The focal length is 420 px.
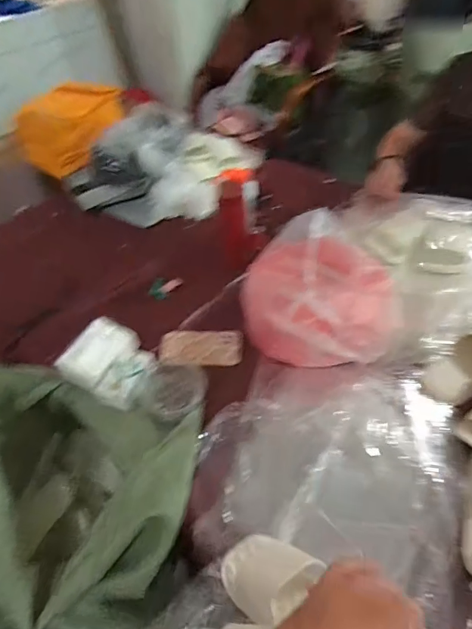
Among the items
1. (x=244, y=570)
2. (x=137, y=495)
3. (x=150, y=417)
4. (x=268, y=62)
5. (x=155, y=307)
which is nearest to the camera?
(x=244, y=570)

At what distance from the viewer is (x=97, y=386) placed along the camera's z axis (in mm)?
795

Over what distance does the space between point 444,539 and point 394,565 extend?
0.086 m

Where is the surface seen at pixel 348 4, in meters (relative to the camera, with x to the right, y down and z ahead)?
(0.588, -1.615, 2.190)

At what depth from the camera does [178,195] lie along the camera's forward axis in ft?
3.794

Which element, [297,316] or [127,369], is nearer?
[297,316]

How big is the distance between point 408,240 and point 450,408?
14.99 inches

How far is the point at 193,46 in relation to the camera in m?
1.849

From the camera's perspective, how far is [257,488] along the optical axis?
0.692 m

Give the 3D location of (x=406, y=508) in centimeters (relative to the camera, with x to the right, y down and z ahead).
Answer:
(26.6, 30.3, 65.6)

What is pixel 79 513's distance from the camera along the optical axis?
0.863 m

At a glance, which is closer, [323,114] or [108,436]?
[108,436]

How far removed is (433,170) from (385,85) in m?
0.847

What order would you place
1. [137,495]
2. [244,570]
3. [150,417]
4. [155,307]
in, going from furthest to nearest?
[155,307] → [150,417] → [137,495] → [244,570]

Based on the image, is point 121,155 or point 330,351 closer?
point 330,351

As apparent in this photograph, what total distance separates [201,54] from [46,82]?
71.3 cm

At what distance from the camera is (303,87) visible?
5.772 ft

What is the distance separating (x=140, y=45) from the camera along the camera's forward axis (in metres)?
1.878

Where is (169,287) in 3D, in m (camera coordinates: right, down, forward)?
(-0.155, -0.063, 0.982)

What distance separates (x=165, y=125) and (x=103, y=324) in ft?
2.108

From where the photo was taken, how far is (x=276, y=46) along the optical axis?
1.696 m

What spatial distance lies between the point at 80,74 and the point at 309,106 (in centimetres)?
106.8

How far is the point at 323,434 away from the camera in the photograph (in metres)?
0.740
